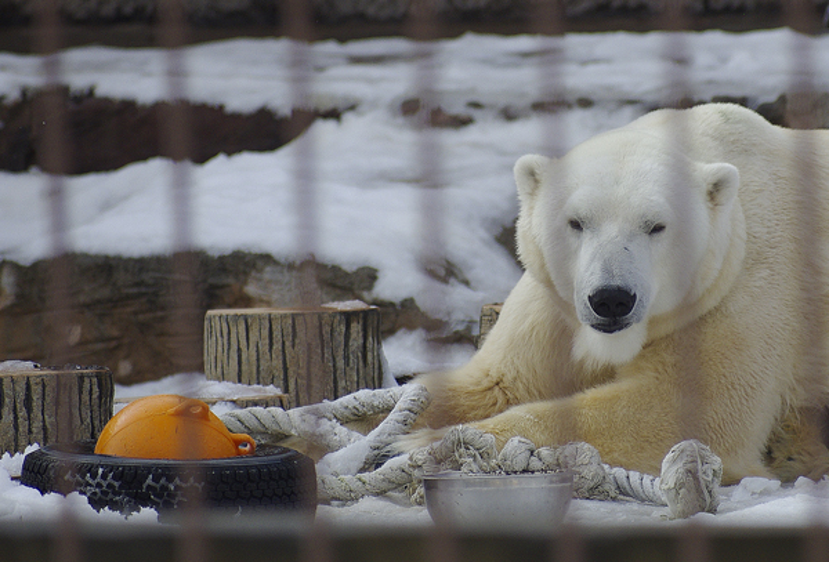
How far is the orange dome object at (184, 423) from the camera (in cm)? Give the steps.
Opposite edges: (96, 441), (255, 441)
Real size ≈ 32.2 cm
Apparent size = 255 - 96 = 159 px
Focal length ≈ 6790 px
Depth = focal length × real size / apparent size = 6790 × 32.2 / 159 = 1375.1 cm
